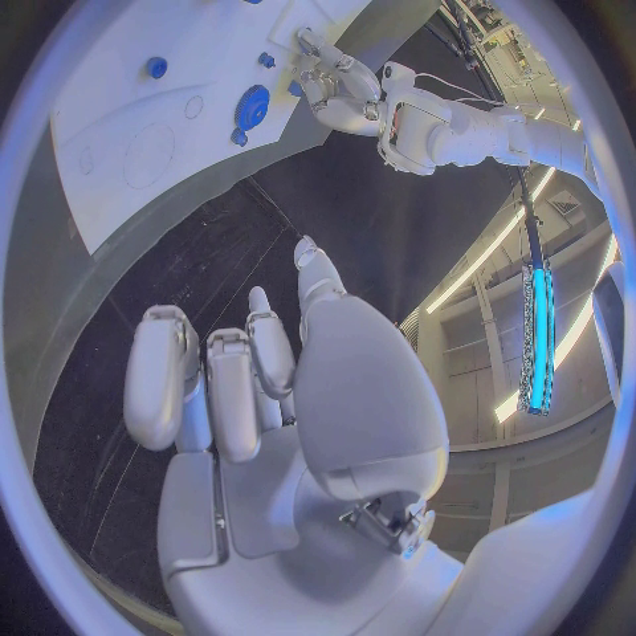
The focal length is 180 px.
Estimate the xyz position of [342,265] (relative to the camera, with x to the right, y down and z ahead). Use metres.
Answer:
(0.204, -0.278, 1.182)

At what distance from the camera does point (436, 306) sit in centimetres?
208.0

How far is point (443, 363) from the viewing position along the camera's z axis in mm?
2073

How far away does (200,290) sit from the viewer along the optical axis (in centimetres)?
66.5

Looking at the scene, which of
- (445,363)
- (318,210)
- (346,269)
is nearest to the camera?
(318,210)

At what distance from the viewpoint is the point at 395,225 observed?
0.968 m

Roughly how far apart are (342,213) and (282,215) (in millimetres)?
348

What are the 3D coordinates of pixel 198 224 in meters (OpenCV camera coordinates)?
(-0.515, -0.335, 0.671)

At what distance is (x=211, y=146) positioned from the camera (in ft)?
0.602

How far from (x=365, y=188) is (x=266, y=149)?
0.721 m

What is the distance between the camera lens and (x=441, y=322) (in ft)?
7.731

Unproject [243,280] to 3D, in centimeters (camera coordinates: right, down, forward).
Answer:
(-32.1, -13.7, 79.1)

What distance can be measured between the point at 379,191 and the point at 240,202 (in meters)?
0.752

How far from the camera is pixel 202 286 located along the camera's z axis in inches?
26.34

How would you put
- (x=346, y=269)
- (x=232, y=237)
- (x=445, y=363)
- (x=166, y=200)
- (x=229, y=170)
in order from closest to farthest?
(x=166, y=200) < (x=229, y=170) < (x=232, y=237) < (x=346, y=269) < (x=445, y=363)

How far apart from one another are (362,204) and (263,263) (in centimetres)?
61.4

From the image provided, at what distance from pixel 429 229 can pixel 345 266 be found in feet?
1.964

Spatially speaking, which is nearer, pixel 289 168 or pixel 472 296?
pixel 289 168

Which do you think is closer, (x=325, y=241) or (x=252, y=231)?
(x=252, y=231)

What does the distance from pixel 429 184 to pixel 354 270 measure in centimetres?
66.1

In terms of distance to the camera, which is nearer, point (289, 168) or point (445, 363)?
point (289, 168)

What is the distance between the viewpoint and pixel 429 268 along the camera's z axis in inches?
42.86

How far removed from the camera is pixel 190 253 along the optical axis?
2.113ft
